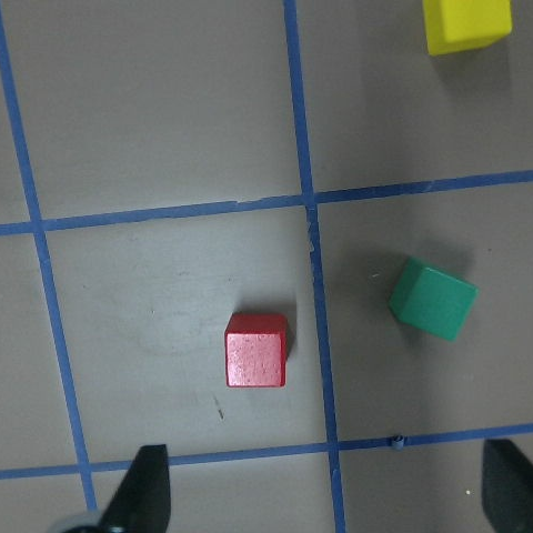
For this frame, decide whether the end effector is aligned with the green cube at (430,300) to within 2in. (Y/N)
N.
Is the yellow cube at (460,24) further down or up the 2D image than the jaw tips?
Up.
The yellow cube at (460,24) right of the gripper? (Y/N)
Y.
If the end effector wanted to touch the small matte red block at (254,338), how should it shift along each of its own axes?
Left: 1.4in / down: 1.1in / forward: 10.1in.
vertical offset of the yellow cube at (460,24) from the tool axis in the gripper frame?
Up: 8.2in.
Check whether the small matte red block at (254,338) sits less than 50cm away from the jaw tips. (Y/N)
Y.
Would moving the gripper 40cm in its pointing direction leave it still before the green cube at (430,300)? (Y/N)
N.
